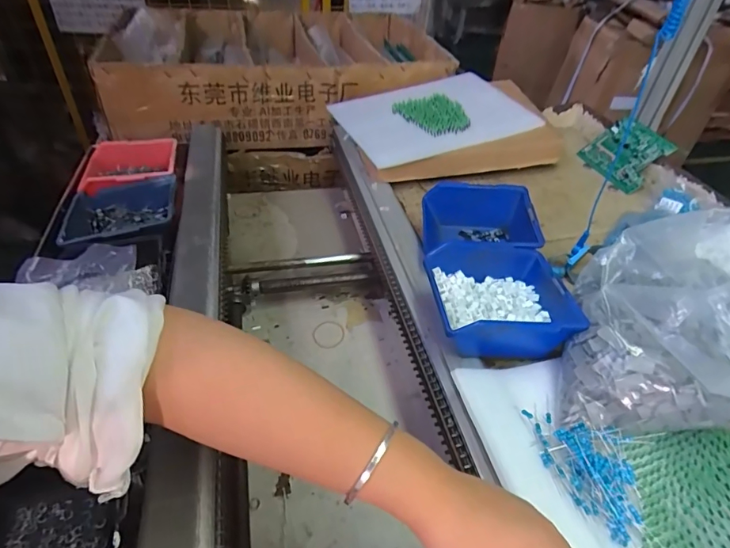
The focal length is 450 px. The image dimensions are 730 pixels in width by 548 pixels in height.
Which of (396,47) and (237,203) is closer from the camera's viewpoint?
(237,203)

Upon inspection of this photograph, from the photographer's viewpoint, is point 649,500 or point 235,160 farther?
point 235,160

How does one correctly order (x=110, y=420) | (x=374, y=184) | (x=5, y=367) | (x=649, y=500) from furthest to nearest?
1. (x=374, y=184)
2. (x=649, y=500)
3. (x=110, y=420)
4. (x=5, y=367)

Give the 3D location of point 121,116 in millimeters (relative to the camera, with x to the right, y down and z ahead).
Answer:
(-469, -303, 859)

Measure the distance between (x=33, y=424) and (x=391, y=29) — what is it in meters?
1.237

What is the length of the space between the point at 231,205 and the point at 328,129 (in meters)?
0.255

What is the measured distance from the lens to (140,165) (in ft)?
2.523

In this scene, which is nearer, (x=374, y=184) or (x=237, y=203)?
(x=374, y=184)

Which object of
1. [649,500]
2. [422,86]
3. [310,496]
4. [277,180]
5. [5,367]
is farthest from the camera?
[277,180]

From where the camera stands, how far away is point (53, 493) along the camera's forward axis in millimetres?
373

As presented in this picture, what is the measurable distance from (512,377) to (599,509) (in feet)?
0.400

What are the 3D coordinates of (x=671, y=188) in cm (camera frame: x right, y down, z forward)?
(42.7, -11.8, 62.1)

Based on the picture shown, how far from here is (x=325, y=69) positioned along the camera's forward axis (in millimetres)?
863

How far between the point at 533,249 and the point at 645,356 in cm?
17.0

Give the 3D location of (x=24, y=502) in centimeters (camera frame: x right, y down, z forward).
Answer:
(-27.8, 18.7, 36.5)

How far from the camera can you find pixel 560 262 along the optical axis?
1.845ft

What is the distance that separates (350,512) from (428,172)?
476mm

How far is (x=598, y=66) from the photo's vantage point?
2165 millimetres

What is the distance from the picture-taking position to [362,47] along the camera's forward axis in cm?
117.9

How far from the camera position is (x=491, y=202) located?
23.18 inches

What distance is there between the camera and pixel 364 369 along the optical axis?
56.6cm

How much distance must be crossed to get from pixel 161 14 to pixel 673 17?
115.8 cm

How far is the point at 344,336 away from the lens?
0.606 m
